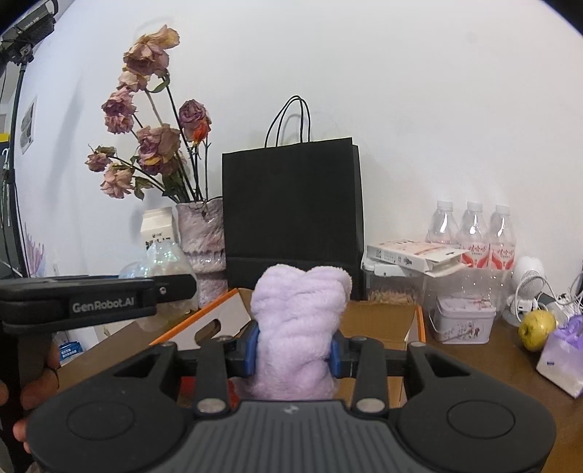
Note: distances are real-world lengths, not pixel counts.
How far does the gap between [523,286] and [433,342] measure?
21.5 centimetres

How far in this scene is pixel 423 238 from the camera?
485 mm

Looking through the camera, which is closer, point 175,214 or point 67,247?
point 175,214

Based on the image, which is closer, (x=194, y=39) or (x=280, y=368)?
(x=280, y=368)

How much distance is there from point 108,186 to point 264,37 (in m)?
0.475

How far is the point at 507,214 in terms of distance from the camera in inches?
14.90

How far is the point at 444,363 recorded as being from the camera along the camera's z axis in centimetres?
7.3

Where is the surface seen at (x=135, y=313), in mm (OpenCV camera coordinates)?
(-76, 25, 115)

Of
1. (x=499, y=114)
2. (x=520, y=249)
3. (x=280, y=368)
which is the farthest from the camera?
(x=520, y=249)

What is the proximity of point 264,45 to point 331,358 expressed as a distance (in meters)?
0.654

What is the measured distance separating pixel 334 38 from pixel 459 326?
23.83 inches

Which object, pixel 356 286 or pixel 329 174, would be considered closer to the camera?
pixel 329 174

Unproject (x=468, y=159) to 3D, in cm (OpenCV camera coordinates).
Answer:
(33.4, -19.7, 40.8)

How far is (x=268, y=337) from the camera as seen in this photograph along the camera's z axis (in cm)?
10.9

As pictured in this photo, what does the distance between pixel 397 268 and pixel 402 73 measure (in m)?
0.383

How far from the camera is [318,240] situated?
44.1cm

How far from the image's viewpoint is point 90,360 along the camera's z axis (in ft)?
1.227

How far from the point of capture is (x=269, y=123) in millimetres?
525

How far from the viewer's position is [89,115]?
2.364ft

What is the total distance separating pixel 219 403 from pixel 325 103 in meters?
0.555

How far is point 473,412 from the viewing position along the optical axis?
1.78 inches

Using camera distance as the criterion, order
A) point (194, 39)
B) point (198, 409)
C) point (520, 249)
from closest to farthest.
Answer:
point (198, 409) → point (520, 249) → point (194, 39)

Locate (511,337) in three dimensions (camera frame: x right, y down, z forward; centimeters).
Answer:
(39.4, 13.5, 35.4)
